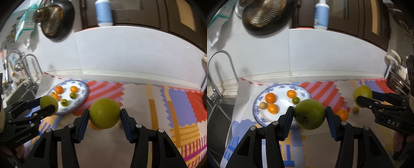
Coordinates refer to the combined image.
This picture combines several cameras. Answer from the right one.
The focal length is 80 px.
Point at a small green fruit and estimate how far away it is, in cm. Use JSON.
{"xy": [295, 100], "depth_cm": 25.7}
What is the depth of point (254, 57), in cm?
26.9
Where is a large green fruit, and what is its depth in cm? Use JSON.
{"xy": [310, 120], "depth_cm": 9.9}
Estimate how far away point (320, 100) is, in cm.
29.1
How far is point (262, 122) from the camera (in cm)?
18.9
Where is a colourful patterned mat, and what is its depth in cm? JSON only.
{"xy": [323, 93], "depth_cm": 32.6}
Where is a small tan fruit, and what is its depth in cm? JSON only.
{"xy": [356, 110], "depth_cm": 23.2}
